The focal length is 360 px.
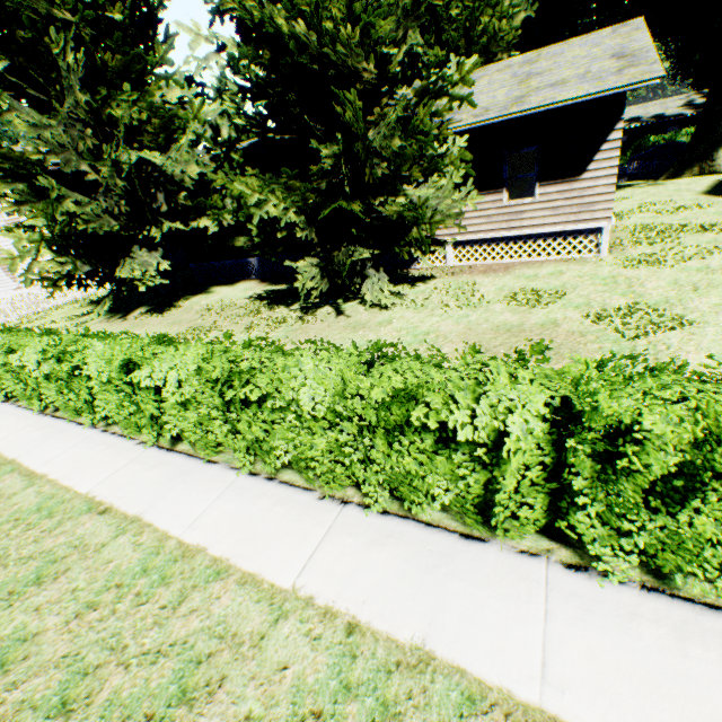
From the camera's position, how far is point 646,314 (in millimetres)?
7578

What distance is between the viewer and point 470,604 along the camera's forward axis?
3.19m

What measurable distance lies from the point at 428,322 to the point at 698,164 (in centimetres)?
2595

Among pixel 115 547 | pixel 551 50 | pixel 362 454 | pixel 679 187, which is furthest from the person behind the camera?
pixel 679 187

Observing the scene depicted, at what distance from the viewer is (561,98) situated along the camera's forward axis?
9.52m

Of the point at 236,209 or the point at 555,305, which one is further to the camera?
the point at 236,209

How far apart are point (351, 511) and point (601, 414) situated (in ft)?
9.56

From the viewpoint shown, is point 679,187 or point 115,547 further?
point 679,187

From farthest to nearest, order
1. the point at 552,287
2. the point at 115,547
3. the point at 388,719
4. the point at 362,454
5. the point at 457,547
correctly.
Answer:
1. the point at 552,287
2. the point at 115,547
3. the point at 362,454
4. the point at 457,547
5. the point at 388,719

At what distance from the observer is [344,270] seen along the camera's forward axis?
9414 mm

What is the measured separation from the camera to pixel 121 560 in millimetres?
4277

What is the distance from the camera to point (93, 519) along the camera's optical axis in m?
4.97

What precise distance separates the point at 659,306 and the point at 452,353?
468 cm

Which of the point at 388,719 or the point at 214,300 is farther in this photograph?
the point at 214,300

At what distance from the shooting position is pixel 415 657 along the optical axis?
2.90m

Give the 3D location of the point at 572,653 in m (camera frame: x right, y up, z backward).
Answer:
(1.61, -2.23, -2.75)

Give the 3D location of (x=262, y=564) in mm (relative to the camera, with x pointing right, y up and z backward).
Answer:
(-1066, -2199, -3898)

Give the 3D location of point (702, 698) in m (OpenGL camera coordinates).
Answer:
(2.29, -2.26, -2.42)

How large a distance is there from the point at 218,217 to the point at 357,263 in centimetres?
677

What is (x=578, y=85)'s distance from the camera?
32.2 feet

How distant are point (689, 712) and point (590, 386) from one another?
7.19 ft

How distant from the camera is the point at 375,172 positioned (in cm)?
901

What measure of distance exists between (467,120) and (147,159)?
1245cm
